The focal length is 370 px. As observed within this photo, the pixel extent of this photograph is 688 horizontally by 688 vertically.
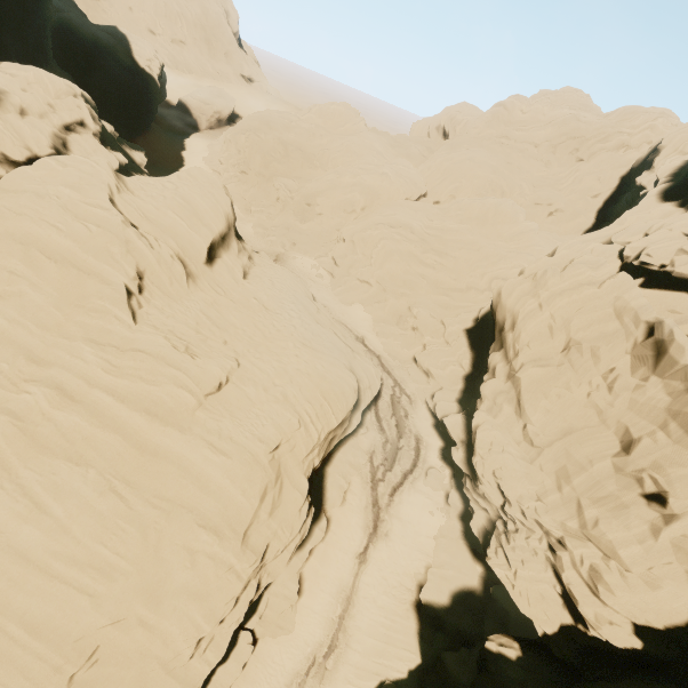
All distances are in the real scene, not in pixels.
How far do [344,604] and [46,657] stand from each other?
15.2m

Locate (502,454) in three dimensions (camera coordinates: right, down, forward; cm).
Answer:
(852, 592, 1968)

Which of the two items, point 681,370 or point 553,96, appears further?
point 553,96

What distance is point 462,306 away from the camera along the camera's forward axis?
3563cm

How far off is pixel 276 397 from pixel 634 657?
57.3ft

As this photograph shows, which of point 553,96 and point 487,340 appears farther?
point 553,96

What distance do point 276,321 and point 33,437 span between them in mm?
13156

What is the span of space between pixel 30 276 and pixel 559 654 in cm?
2860

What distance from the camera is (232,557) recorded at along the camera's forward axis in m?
14.7

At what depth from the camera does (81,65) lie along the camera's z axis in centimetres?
4910

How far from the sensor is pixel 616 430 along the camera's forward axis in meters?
16.6

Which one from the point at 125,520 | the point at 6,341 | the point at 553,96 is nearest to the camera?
the point at 125,520

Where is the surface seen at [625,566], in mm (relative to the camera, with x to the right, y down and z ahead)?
(10908, 8592, 14190)

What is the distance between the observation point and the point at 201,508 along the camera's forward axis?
1450 centimetres

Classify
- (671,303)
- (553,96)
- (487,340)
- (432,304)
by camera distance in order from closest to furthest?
(671,303), (487,340), (432,304), (553,96)

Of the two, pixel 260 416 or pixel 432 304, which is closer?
pixel 260 416

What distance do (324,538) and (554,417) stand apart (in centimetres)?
1585

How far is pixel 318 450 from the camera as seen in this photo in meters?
20.1

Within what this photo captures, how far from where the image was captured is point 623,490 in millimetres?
15101

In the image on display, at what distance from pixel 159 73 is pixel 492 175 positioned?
5158 centimetres

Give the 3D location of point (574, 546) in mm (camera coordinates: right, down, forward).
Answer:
(10064, 8848, 16027)

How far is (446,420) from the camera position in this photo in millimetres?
25238

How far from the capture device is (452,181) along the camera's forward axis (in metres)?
44.2
